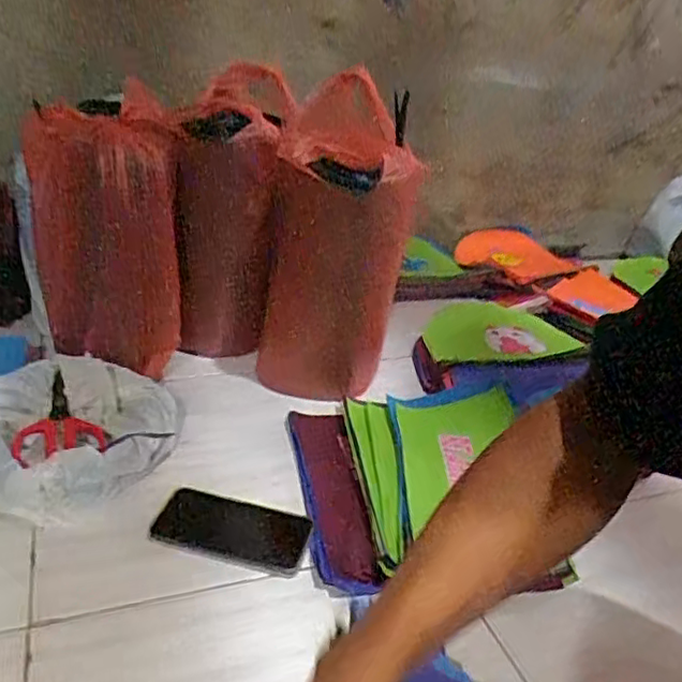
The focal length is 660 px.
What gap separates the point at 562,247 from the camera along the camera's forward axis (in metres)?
1.599

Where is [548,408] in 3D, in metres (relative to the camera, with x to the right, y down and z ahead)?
(0.133, 0.043, 0.422)

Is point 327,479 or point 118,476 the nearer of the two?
point 118,476

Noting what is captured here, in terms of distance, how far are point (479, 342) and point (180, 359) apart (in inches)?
21.75

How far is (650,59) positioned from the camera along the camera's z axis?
1470mm

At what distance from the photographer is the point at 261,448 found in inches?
33.14

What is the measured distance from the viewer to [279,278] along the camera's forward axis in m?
0.975

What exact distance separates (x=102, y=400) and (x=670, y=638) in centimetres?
66.3

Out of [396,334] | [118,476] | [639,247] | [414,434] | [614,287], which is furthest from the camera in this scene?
[639,247]

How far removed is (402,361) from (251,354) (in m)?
0.256

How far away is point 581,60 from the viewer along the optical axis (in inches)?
52.52

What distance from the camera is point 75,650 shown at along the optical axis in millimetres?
554

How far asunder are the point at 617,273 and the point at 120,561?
4.144 ft

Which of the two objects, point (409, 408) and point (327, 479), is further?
point (409, 408)

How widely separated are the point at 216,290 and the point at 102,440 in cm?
27.7

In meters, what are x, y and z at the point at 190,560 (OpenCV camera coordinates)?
(-0.151, 0.220, 0.659)

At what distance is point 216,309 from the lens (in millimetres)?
973

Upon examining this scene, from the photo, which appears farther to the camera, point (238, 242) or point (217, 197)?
point (238, 242)

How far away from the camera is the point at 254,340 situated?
1.067 metres

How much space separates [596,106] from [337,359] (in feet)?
2.762

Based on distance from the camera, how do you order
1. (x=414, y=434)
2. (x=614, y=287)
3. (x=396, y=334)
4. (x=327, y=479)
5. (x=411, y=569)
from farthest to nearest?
(x=614, y=287)
(x=396, y=334)
(x=414, y=434)
(x=327, y=479)
(x=411, y=569)

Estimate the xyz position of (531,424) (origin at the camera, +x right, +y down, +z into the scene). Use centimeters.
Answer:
(12.4, 5.4, 42.7)

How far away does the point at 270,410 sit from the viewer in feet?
3.020
